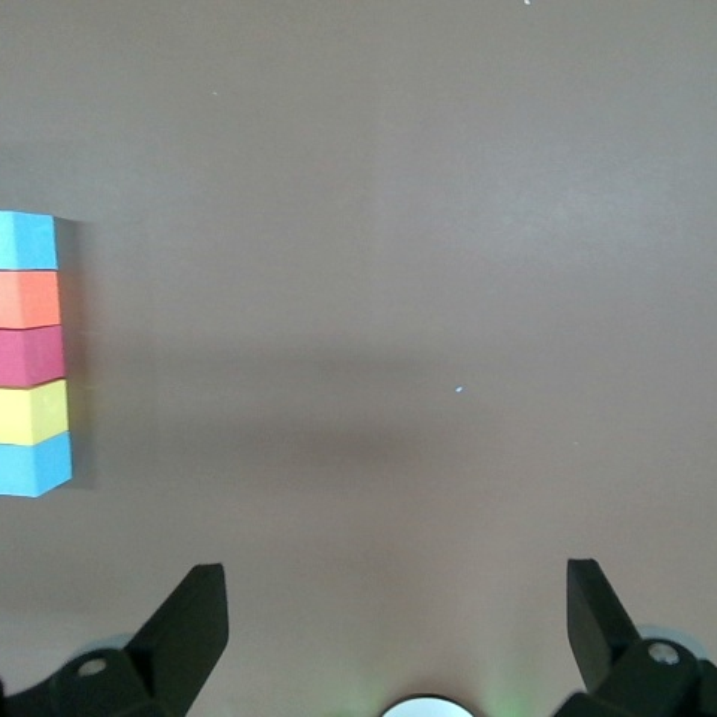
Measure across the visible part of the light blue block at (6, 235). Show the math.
Physical size ≈ 5.9 cm
Endpoints: (6, 211), (6, 269)
Apparent size = 269 − 211 = 58 px
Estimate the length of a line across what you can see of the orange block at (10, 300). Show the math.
Physical size ≈ 5.9 cm
Endpoints: (10, 271), (10, 327)
Apparent size = 327 − 271 = 56 px
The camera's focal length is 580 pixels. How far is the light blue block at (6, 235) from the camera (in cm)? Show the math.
Depth = focal length × physical size / apparent size = 580 × 5.9 / 58 = 59.0 cm
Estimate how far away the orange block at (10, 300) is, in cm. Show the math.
Depth = focal length × physical size / apparent size = 580 × 5.9 / 56 = 61.1 cm
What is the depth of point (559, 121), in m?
0.600
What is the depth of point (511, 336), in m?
0.640
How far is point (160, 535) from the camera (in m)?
0.700
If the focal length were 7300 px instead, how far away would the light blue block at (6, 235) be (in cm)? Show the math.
Depth = focal length × physical size / apparent size = 7300 × 5.9 / 58 = 742.6 cm
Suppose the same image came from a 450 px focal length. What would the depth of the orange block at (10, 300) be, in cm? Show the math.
Depth = focal length × physical size / apparent size = 450 × 5.9 / 56 = 47.4 cm
